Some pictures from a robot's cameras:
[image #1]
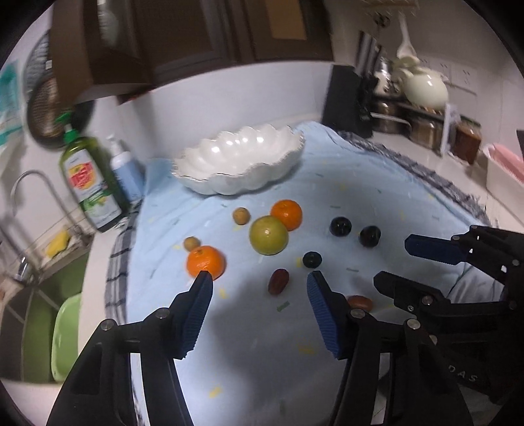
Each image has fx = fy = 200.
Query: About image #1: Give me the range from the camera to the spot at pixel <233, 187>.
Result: ~12.9 inches
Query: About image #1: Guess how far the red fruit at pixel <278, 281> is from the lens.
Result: ~8.2 inches
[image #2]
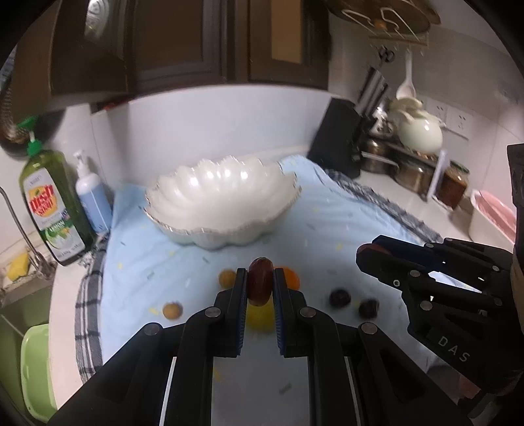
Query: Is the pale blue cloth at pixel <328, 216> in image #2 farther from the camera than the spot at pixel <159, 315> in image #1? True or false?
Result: true
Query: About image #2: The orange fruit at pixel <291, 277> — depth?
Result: ~9.3 inches
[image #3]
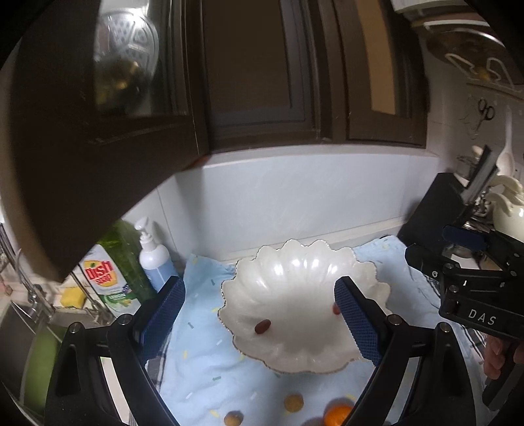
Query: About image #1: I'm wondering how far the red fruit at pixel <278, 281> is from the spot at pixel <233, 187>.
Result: ~7.1 inches
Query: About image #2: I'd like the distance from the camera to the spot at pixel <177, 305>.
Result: ~8.8 inches
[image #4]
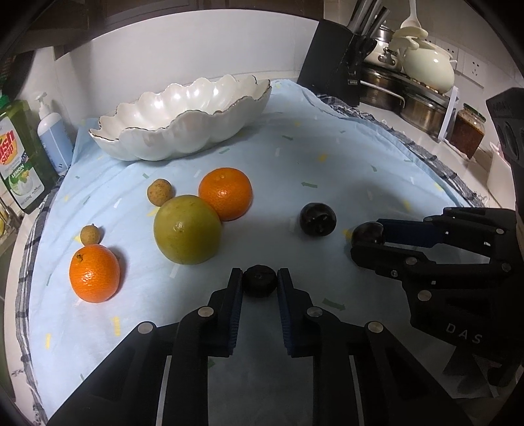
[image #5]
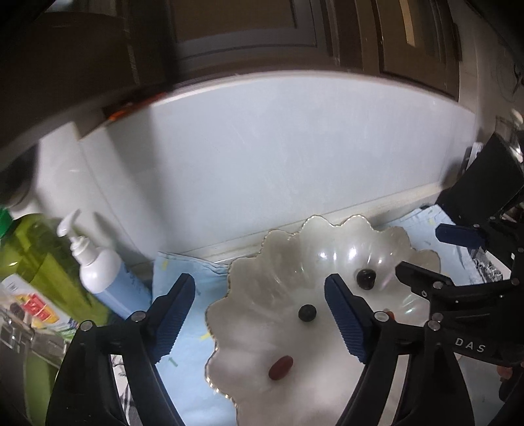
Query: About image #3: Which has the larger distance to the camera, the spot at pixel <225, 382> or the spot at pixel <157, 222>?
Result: the spot at pixel <157, 222>
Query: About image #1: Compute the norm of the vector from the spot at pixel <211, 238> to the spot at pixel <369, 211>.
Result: ~9.6 inches
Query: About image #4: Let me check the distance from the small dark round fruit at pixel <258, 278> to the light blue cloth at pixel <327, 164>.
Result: ~6.4 inches
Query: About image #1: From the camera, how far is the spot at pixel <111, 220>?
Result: ~14.8 inches
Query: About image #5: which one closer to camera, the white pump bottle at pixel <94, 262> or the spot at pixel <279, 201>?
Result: the white pump bottle at pixel <94, 262>
